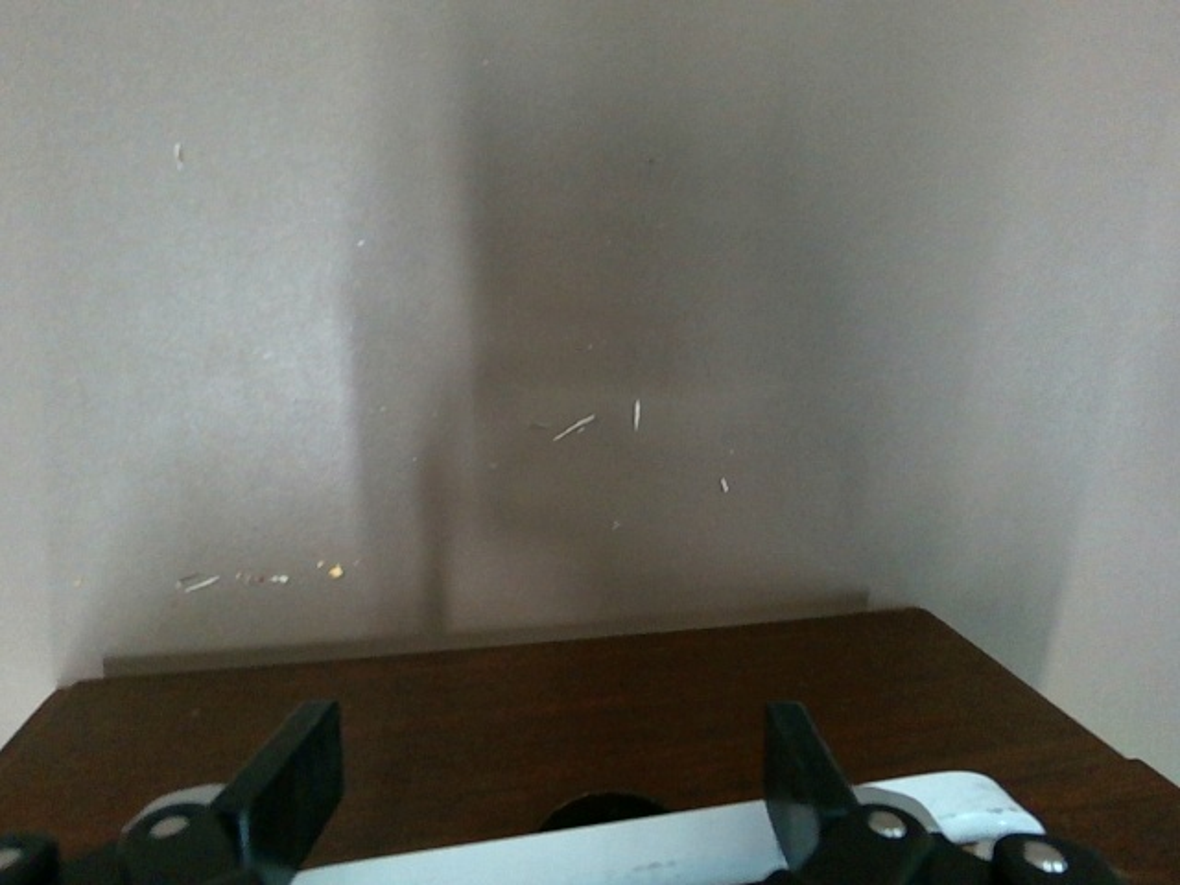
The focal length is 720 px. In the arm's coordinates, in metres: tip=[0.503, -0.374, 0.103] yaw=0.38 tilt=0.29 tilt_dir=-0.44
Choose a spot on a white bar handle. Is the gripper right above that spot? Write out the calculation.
White bar handle: at (609, 850)
Going straight down, the gripper lands at: (507, 530)
Error right in the image ≈ 0.008 m
Error up in the image ≈ -0.016 m
Image right, in the arm's axes = (cos(yaw), sin(yaw)) = (cos(0.38), sin(0.38)) = (0.929, 0.371)
Image up, in the arm's axes = (-sin(yaw), cos(yaw)) = (-0.371, 0.929)
Move = error right · image right + error up · image up = 0.008 · (0.929, 0.371) + (-0.016) · (-0.371, 0.929) = (0.013, -0.012) m
New position = tip + move = (0.503, -0.374) + (0.013, -0.012) = (0.516, -0.386) m
Distance to move = √(0.013² + (-0.012)²) = 0.018 m
Lined up (within 0.02 m)? 0.018 < 0.02, so yes
